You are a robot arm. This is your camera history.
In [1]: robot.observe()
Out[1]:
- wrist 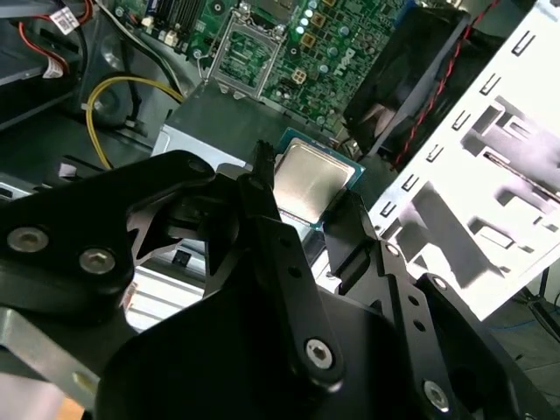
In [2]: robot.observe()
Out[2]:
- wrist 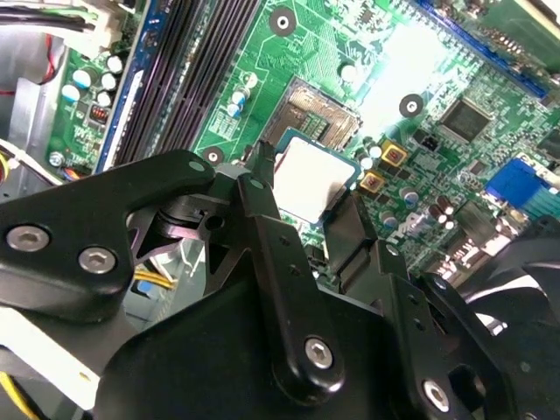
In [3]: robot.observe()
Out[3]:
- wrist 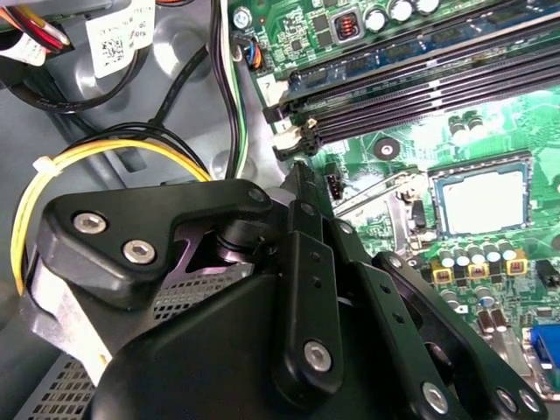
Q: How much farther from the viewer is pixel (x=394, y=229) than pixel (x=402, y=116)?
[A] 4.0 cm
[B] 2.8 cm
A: A
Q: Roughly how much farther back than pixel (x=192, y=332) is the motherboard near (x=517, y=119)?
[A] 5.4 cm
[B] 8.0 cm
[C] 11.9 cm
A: B
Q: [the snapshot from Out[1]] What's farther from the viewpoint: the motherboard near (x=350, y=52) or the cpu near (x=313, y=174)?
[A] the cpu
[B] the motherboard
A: B
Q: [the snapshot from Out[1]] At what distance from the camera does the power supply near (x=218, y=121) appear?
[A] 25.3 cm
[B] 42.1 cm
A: A
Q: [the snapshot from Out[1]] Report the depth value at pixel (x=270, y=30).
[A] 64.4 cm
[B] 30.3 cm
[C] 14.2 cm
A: B
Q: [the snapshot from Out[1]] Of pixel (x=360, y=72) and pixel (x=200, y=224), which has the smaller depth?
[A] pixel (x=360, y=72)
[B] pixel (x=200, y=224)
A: B
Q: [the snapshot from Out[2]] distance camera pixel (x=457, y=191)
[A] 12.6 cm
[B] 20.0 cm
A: B
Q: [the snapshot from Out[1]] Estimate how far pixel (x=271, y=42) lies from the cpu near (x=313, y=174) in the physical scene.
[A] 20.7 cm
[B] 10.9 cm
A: A
